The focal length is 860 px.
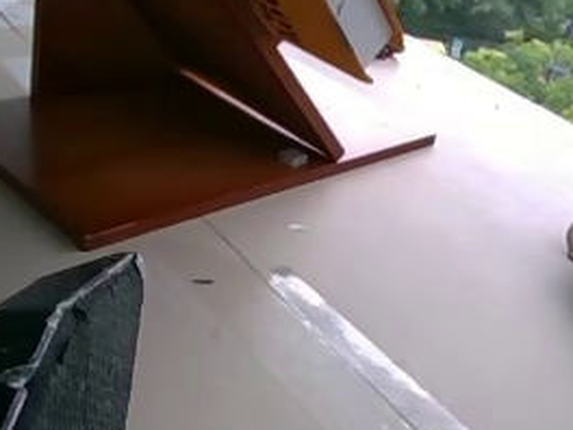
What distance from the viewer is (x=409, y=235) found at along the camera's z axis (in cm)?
50.4

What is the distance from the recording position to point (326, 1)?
36.5 centimetres

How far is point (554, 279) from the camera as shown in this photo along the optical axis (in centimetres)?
49.1

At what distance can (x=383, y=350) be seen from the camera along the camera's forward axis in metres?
0.398

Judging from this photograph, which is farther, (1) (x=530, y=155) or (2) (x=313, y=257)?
(1) (x=530, y=155)

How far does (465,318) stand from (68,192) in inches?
8.53

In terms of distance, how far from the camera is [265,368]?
37.3 centimetres

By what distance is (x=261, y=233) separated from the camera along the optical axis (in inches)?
18.63

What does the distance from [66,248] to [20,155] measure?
88 mm

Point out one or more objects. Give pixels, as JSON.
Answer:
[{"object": "wooden bookshelf", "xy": [194, 74]}]

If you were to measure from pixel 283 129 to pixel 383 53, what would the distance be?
18.6 centimetres

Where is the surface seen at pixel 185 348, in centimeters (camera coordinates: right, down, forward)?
(-4.4, 5.8, 37.5)

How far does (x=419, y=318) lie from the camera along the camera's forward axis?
1.405ft

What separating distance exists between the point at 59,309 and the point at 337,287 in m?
0.363

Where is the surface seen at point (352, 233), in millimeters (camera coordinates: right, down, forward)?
(38, 10, 494)

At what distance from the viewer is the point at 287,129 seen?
57.8 centimetres
